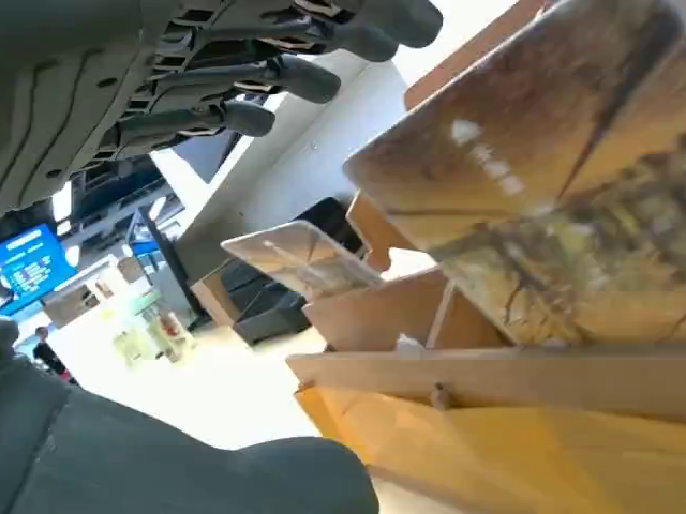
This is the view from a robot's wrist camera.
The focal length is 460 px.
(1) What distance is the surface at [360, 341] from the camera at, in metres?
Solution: 0.192 m.
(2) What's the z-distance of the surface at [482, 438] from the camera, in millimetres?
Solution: 124 mm.
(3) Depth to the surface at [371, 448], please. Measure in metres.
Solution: 0.195 m.
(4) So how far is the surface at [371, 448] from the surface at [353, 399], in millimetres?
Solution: 33 mm.
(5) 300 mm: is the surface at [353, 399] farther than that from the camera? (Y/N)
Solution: N.
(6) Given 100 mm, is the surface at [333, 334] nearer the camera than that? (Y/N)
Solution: N.
